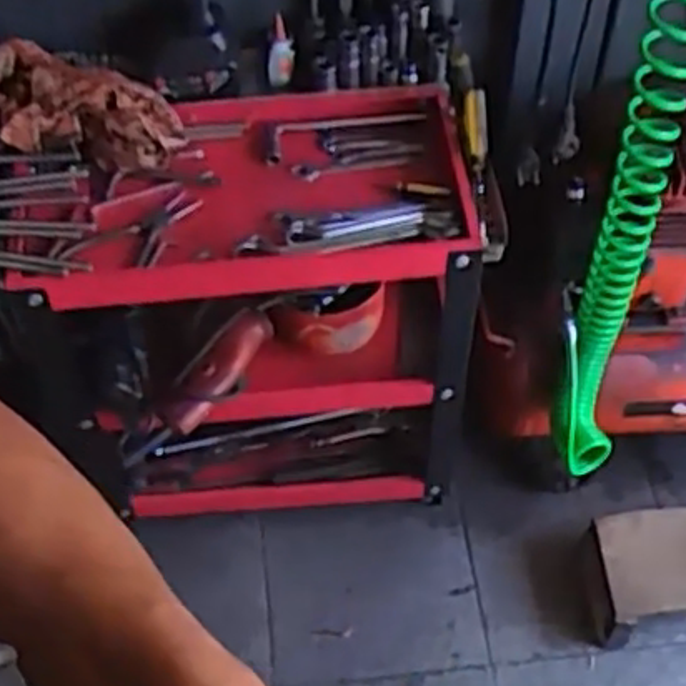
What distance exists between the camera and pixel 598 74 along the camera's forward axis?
45.16 inches

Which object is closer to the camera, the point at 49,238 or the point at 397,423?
the point at 49,238

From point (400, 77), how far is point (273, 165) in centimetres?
18.1

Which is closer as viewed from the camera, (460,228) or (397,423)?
(460,228)

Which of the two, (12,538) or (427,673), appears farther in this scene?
(427,673)

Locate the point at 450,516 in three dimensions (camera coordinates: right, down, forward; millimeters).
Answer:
(160, 260, 1494)

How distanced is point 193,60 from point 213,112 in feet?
0.193

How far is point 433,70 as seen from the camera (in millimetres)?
1193

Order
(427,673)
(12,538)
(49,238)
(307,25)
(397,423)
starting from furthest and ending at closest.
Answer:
(397,423) → (427,673) → (307,25) → (49,238) → (12,538)

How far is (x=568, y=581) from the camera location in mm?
1376

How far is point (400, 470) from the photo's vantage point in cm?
146.3

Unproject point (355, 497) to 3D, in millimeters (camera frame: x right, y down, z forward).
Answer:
(18, 218, 1421)

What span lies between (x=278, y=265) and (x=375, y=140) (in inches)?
9.11

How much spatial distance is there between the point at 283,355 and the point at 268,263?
0.255 meters

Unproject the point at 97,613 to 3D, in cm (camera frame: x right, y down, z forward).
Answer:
(-8.7, 9.6, 35.9)

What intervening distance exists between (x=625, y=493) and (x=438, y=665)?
1.234 feet

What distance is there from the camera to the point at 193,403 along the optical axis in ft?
3.879

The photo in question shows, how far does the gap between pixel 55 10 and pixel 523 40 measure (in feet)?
1.683

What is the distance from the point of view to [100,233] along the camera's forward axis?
110.4 cm

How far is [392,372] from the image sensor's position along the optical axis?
1.278m

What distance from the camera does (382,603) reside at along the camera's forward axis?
4.594 ft

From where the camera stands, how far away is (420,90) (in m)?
1.201

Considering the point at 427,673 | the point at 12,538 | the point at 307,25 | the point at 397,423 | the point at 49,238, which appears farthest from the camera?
the point at 397,423
